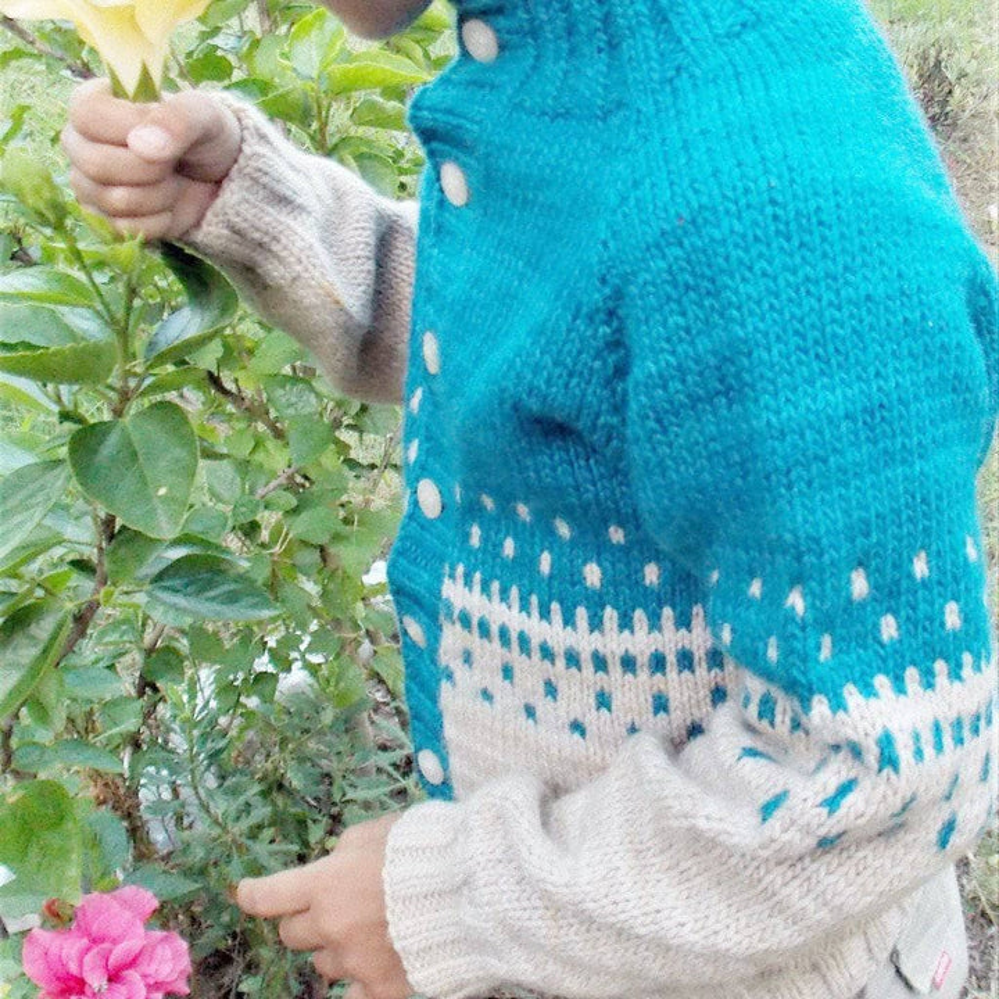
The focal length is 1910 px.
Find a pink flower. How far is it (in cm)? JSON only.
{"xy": [108, 952], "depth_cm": 81.3}
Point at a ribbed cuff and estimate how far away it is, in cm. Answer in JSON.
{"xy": [249, 192], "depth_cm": 83.6}
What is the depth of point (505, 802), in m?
0.730
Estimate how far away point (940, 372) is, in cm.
63.3
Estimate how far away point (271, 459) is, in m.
1.028
